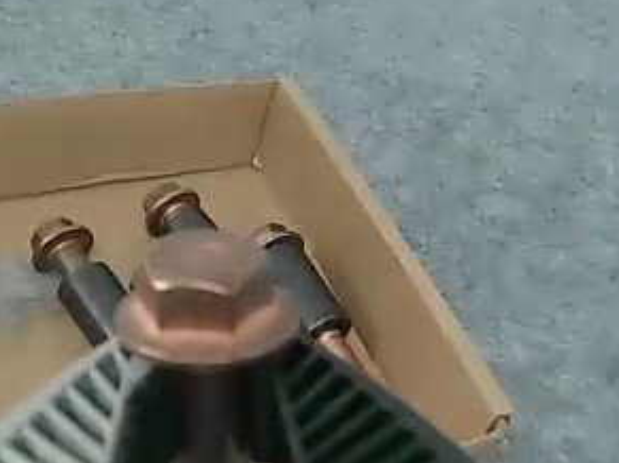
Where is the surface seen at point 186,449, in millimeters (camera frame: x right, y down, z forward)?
(-16, 28, 123)

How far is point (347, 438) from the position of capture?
0.102 metres

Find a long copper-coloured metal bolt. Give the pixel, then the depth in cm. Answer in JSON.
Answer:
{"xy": [198, 304], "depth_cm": 11.2}

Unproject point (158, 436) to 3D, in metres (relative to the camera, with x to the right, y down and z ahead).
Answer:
(-0.018, 0.024, 0.115)

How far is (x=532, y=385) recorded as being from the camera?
1.269 feet

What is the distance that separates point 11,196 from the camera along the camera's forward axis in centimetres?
41.5

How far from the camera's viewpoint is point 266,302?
11.7 centimetres

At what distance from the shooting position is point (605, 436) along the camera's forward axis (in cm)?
37.3

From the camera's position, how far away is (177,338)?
11.3 centimetres

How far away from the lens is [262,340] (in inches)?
4.47

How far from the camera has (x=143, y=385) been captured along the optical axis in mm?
109
